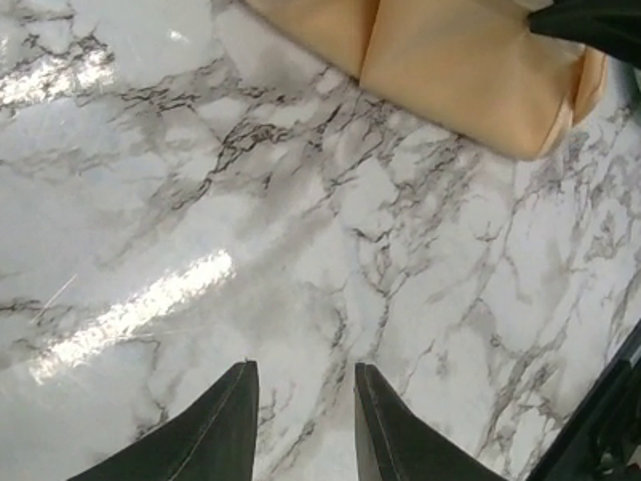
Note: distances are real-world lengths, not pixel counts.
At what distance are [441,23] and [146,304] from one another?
18.1 centimetres

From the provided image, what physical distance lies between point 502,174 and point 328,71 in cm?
16.6

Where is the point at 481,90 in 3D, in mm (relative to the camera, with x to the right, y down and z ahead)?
(87, -81, 345)

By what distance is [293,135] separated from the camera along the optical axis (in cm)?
28.4

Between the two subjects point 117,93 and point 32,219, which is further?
point 117,93

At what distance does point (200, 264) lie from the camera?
25.0 centimetres

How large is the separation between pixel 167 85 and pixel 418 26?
4.64 inches

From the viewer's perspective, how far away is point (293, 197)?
0.932ft

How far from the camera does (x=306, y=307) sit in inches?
11.44

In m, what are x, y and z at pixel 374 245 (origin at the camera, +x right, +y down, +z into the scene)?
(0.028, 0.003, 0.323)

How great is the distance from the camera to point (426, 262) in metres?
0.356

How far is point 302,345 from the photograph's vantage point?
0.289 meters

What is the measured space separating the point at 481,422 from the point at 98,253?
0.285 meters

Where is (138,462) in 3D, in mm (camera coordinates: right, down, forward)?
(-25, 31, 85)

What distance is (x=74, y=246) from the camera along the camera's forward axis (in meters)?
0.214

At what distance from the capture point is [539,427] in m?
0.463

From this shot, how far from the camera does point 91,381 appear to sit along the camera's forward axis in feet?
0.715

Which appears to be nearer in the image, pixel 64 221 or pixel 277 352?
pixel 64 221

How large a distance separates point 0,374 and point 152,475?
142 mm

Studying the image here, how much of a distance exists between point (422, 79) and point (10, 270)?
21.1cm

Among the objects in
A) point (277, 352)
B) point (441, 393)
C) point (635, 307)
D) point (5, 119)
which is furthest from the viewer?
point (635, 307)

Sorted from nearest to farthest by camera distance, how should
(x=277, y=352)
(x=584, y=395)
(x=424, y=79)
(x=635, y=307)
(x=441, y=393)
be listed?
1. (x=277, y=352)
2. (x=424, y=79)
3. (x=441, y=393)
4. (x=584, y=395)
5. (x=635, y=307)

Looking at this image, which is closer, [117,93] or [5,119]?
[5,119]
